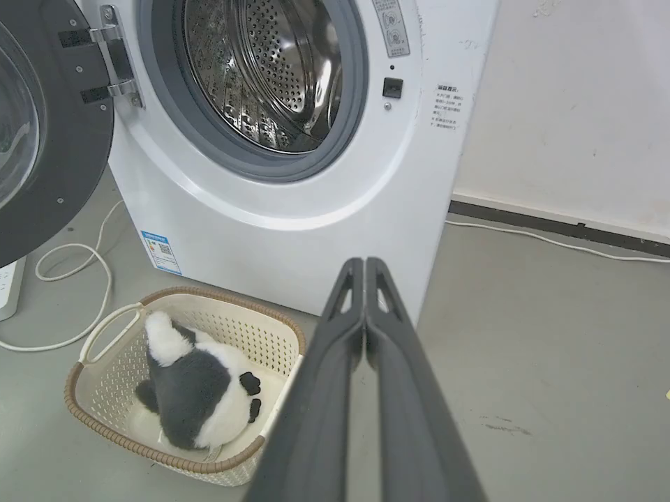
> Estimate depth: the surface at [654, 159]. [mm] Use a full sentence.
The range from the camera to the surface at [654, 159] is 756 mm.
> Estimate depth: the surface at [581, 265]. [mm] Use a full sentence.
The range from the camera to the surface at [581, 265] is 861 mm.
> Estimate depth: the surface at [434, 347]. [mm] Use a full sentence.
The range from the camera to the surface at [434, 347] is 683 mm.
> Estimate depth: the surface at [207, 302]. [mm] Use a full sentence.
The range from the camera to the surface at [207, 302] is 597 mm.
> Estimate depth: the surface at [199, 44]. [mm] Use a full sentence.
The range from the camera to the surface at [199, 44] is 556 mm.
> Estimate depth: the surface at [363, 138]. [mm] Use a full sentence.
The range from the camera to the surface at [363, 138] is 450 mm.
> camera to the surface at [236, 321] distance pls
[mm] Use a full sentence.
Measured from the camera, the surface at [236, 321] is 601 mm away.
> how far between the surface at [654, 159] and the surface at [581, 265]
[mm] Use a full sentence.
The vector from the surface at [654, 159] to the surface at [581, 265] has a length of 307 mm.
